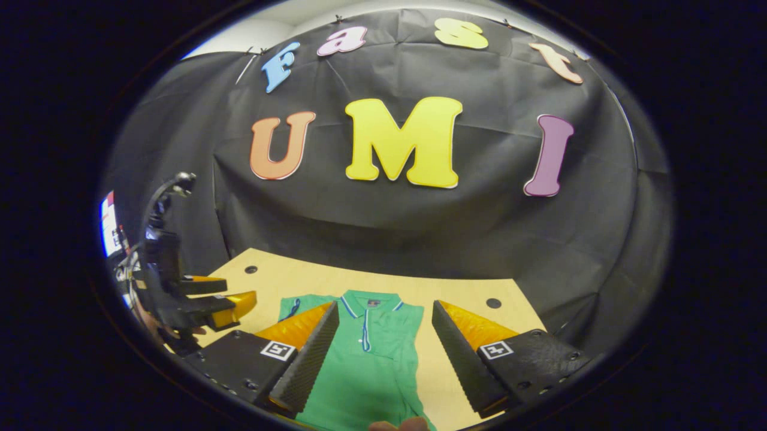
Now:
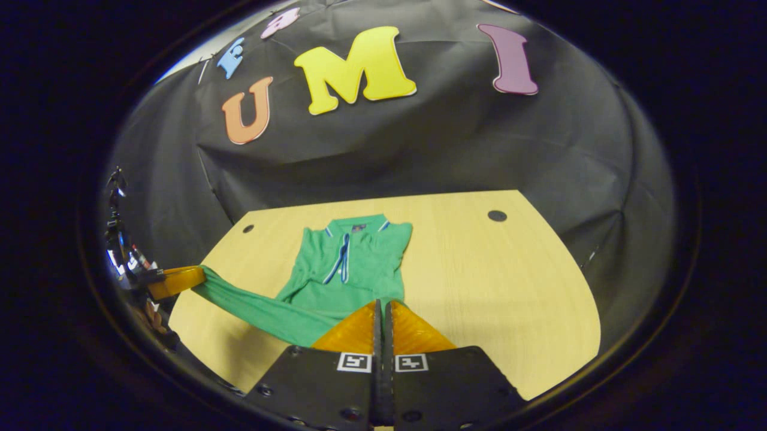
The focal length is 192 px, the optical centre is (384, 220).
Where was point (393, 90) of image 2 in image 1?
[436, 180]
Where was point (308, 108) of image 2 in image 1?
[345, 168]
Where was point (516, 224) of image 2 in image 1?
[508, 311]
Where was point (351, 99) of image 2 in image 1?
[392, 176]
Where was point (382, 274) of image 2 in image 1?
[400, 347]
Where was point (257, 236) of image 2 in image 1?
[261, 281]
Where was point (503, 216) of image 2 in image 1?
[498, 304]
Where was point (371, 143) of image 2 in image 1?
[398, 223]
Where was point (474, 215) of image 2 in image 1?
[474, 301]
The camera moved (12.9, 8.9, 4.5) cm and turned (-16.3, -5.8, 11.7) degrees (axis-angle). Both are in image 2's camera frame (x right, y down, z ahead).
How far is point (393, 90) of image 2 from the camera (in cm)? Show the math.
Same point in image 1: (436, 180)
Lens distortion: too large to triangulate
Estimated depth ≈ 40.8 cm
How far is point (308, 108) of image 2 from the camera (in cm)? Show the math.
Same point in image 1: (345, 168)
Lens distortion: too large to triangulate
Estimated depth ≈ 48.5 cm
